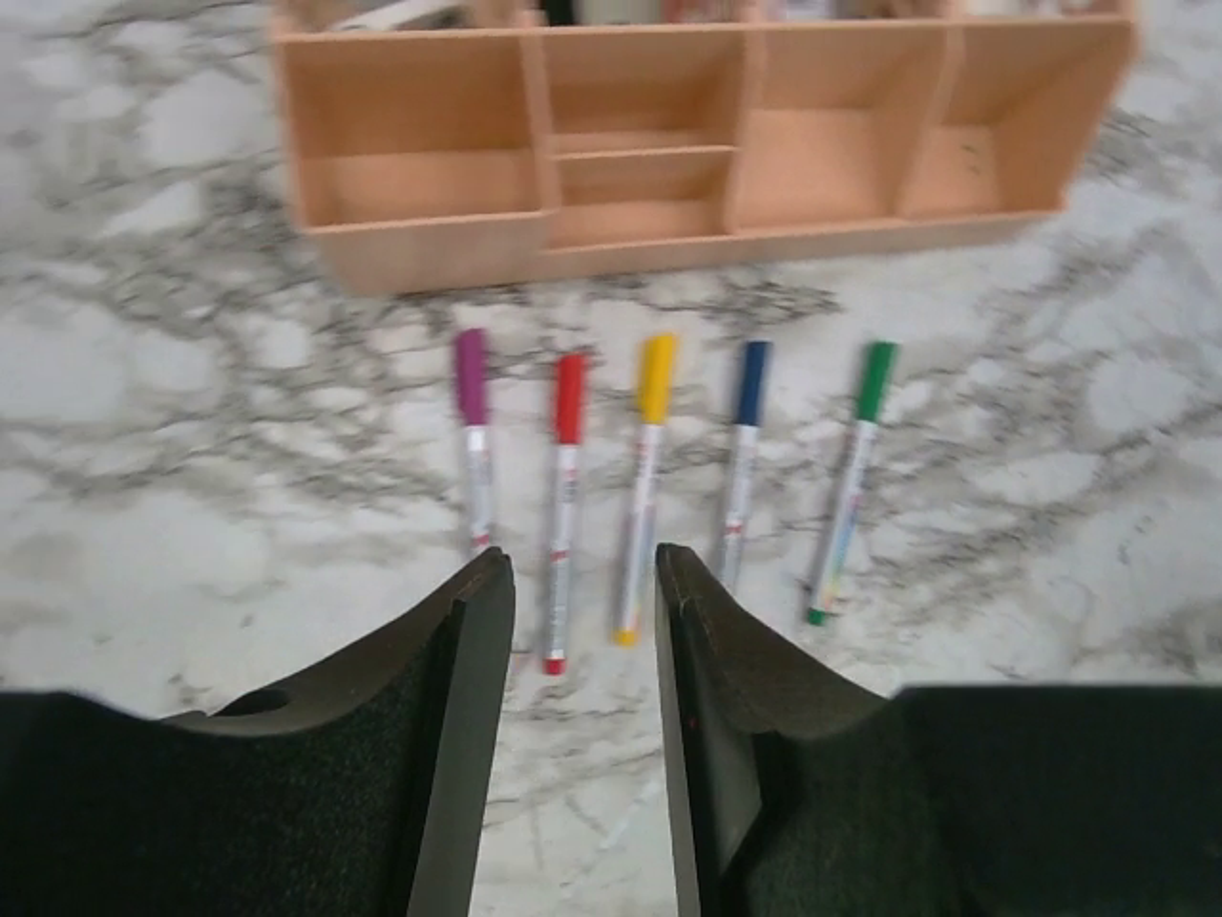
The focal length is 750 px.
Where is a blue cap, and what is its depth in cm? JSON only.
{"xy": [757, 352], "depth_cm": 34.3}
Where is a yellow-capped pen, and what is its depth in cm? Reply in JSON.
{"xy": [659, 348], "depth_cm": 33.5}
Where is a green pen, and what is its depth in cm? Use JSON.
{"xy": [884, 352], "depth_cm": 35.4}
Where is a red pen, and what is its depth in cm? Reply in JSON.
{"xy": [569, 367], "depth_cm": 32.6}
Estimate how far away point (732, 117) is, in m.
0.286
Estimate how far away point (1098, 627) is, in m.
0.385
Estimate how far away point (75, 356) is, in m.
0.300
